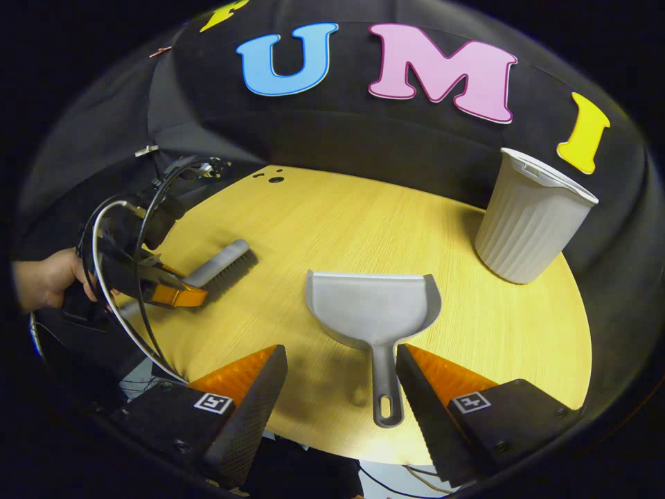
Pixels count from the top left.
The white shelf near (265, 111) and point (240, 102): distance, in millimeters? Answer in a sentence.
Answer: I can't find the white shelf in this picture.
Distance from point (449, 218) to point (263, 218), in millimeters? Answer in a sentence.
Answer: Between point (263, 218) and point (449, 218), the distance is 452 mm.
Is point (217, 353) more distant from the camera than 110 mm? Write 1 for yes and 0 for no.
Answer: 1
